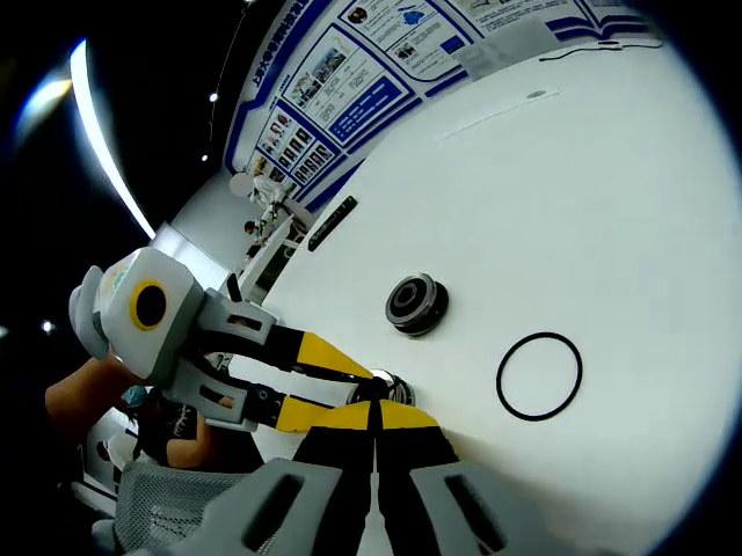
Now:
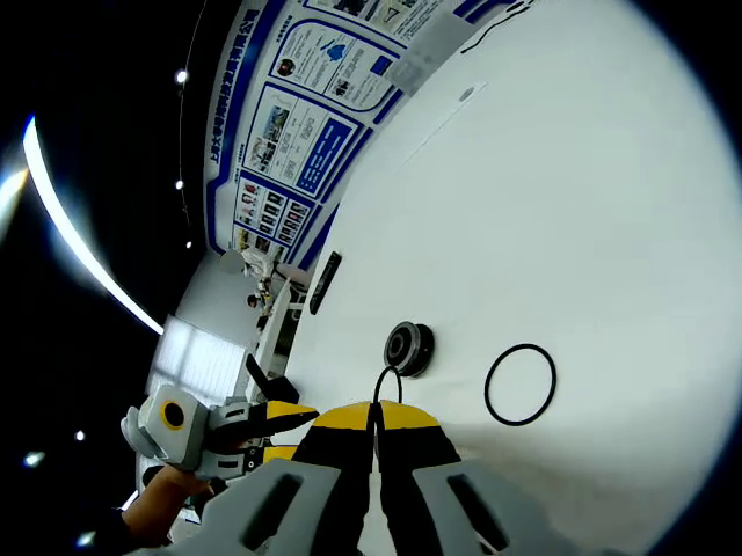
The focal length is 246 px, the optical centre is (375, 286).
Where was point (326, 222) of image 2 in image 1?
[346, 173]
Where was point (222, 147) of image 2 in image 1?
[267, 72]
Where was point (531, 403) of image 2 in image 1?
[548, 399]
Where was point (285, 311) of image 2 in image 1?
[279, 245]
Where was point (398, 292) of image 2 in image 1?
[415, 247]
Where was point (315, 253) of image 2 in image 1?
[326, 199]
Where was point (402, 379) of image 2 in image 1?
[403, 337]
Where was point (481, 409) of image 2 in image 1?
[490, 395]
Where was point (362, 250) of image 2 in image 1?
[381, 200]
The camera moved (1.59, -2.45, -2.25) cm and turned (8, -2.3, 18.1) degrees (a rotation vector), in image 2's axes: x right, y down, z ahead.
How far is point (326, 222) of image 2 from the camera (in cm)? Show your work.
In image 1: (346, 173)
Lens distortion: too large to triangulate
Depth by eye ≈ 313.3 cm
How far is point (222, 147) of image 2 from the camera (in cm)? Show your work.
In image 1: (267, 72)
Lens distortion: too large to triangulate
Depth by eye ≈ 212.8 cm
